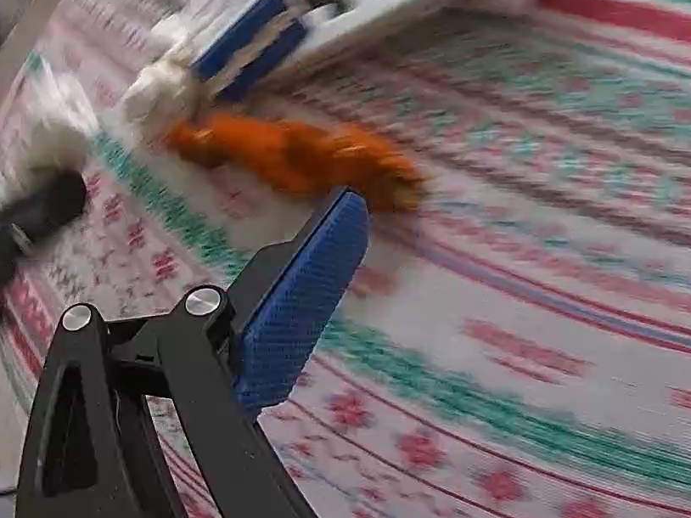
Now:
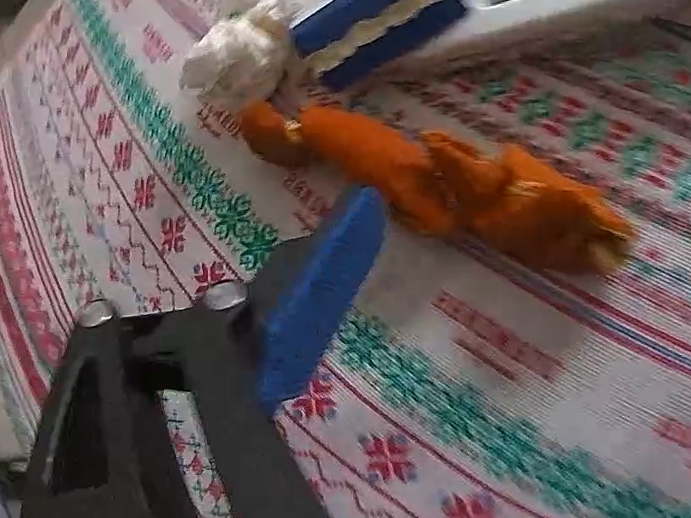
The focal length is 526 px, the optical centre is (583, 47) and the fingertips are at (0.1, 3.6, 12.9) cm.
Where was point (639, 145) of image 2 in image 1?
[442, 112]
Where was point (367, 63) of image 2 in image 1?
[250, 79]
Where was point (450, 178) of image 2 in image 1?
[301, 153]
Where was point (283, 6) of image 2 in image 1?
[187, 47]
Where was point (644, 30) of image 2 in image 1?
[445, 21]
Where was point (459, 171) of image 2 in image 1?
[307, 148]
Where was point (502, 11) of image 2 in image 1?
[335, 24]
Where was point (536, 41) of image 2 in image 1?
[362, 43]
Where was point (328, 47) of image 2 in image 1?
[220, 73]
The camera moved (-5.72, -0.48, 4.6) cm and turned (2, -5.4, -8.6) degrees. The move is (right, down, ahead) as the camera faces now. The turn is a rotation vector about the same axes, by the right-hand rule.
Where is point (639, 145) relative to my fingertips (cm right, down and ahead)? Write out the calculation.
Match in image 1: (442, 112)
Lens distortion: small
Corrected for the turn = (442, 112) rotated by (-2, 5.4, 8.6) degrees = (484, 111)
Shift in x = 484 - 639 = -155 px
Pixels from centre = 484 - 583 = -99 px
Depth = (focal length · move right - pixels from centre · move ahead) / shift = (526 · (-5.72) - (-99) · 4.6) / (-155) = (-3008.72 - (-455.4)) / (-155) = -2553.32 / (-155) = 16.5 cm
Right of the camera = (x - centre x) · depth / focal length = (639 - 583) · 16.5 / 526 = 1.8 cm
Down from the camera = (y - centre y) · depth / focal length = (145 - 47) · 16.5 / 526 = 3.1 cm
From the fingertips = (right, down, depth) - fingertips = (1.8, 3.1, 16.5) - (0.1, 3.6, 12.9) = (1.7, -0.5, 3.6) cm
Would the fingertips close on that exact spot? no
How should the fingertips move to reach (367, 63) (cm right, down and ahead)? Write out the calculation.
Match in image 1: (250, 79)
Lens distortion: too large to triangulate
Estimated depth ≈ 16.1 cm
Right of the camera ≈ -7.0 cm
Down from the camera ≈ 0.5 cm
From the fingertips = (right, down, depth) - fingertips = (-7.0, 0.5, 16.1) - (0.1, 3.6, 12.9) = (-7.1, -3.1, 3.2) cm
Would the fingertips close on that exact spot? no
